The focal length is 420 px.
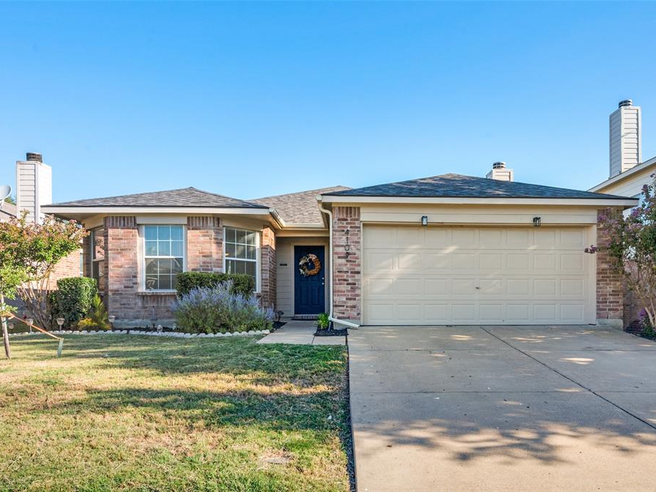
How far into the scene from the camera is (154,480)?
8.85 ft

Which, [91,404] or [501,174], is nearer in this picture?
[91,404]

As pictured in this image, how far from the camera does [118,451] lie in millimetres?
3119

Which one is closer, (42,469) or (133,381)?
(42,469)

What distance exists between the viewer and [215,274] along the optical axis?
32.6 feet

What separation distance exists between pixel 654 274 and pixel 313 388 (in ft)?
24.4

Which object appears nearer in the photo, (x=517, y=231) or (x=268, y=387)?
(x=268, y=387)

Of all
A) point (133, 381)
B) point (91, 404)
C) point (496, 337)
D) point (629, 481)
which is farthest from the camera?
point (496, 337)

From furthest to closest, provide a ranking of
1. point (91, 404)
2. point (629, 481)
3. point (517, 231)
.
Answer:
point (517, 231), point (91, 404), point (629, 481)

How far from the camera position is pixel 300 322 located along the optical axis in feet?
37.5

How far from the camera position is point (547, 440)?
11.2 ft

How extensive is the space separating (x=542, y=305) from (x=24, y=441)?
9198mm

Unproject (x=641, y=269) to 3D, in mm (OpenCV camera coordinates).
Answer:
(6205, 474, 8536)

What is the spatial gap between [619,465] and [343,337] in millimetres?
5295

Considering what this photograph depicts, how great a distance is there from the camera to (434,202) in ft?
29.6

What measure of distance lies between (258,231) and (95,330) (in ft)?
15.6

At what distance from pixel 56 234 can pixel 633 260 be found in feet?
41.0

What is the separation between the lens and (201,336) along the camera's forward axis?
866 centimetres

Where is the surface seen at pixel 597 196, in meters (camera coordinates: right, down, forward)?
(5.74, -1.06, 9.17)

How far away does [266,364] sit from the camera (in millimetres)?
5789

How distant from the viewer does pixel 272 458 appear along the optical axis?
3044 mm

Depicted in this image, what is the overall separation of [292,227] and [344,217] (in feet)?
13.2

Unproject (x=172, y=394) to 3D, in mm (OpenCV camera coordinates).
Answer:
(-1660, 1578, 4472)
